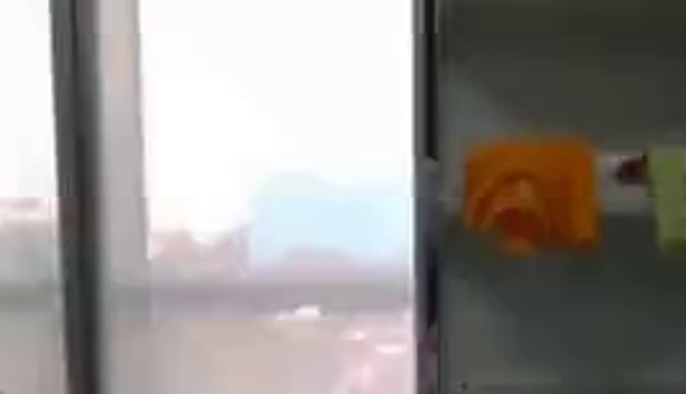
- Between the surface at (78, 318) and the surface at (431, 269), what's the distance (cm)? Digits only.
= 100
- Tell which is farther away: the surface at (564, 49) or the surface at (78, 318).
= surface at (78, 318)
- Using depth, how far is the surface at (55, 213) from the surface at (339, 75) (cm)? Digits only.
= 64
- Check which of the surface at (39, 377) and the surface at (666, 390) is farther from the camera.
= surface at (39, 377)
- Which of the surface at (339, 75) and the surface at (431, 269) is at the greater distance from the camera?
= surface at (339, 75)
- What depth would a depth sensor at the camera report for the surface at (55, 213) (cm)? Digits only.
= 183
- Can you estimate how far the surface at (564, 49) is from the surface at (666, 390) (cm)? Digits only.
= 64
